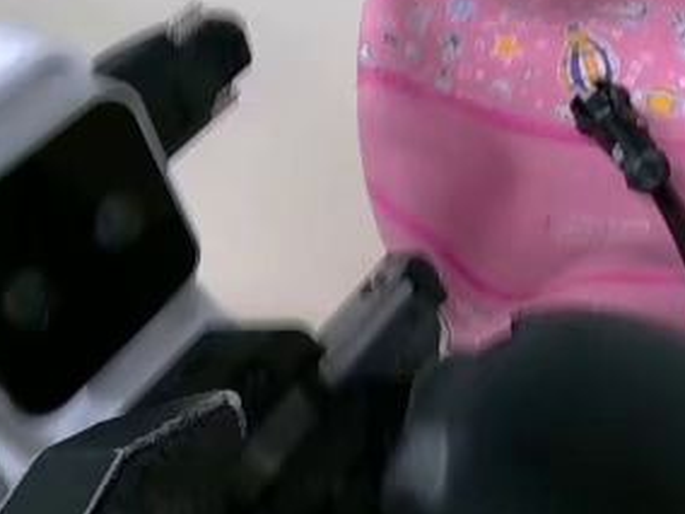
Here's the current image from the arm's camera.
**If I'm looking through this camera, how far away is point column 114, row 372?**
6.4 inches.

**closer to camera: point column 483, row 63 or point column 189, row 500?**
Point column 189, row 500.

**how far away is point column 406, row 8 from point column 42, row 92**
6.7 inches.

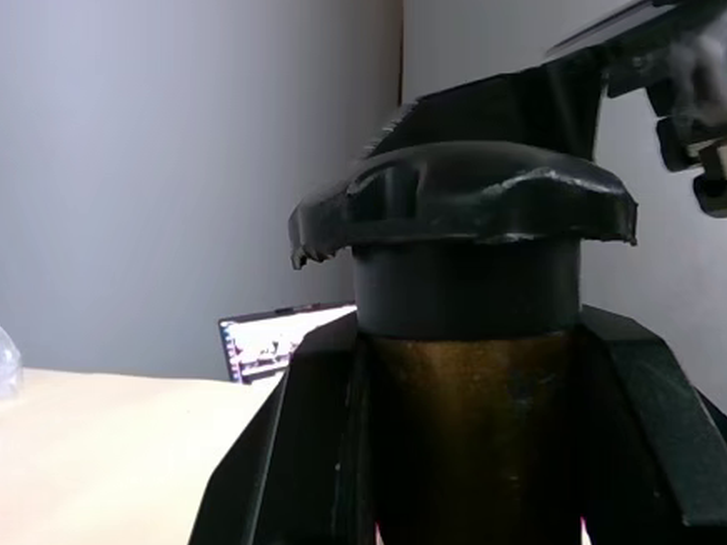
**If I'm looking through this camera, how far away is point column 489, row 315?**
2.9 inches.

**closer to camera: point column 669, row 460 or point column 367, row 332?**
Point column 669, row 460.

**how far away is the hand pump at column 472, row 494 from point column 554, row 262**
1.1 inches.

